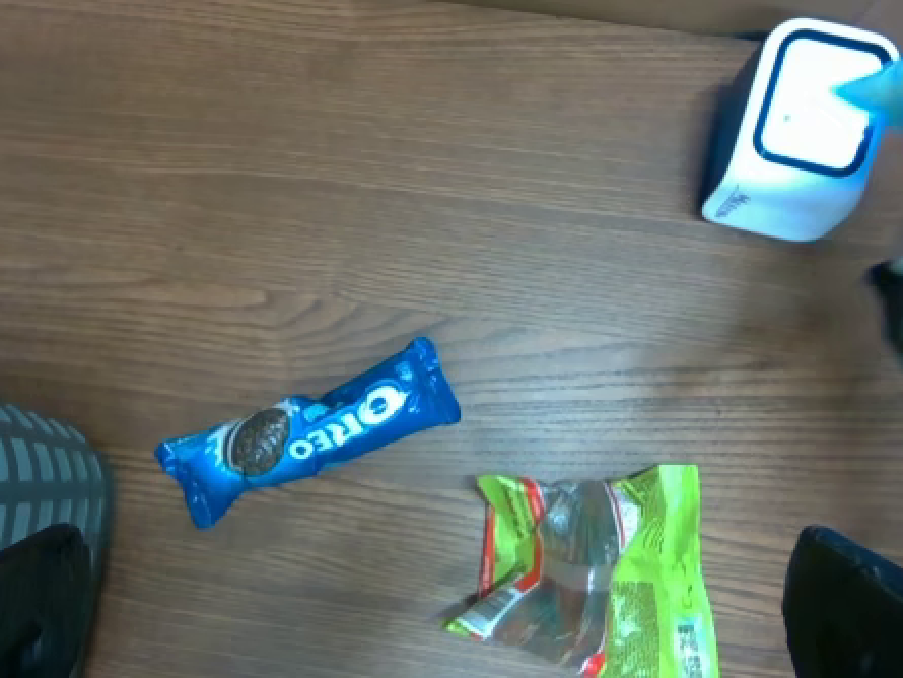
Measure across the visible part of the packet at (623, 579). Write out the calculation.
Physical size ≈ 14.4 cm
Opposite edges: (481, 579), (703, 579)
Size in the image = 703 - 481 = 222 px
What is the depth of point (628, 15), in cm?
50.8
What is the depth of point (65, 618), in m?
0.086
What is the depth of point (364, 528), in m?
0.443
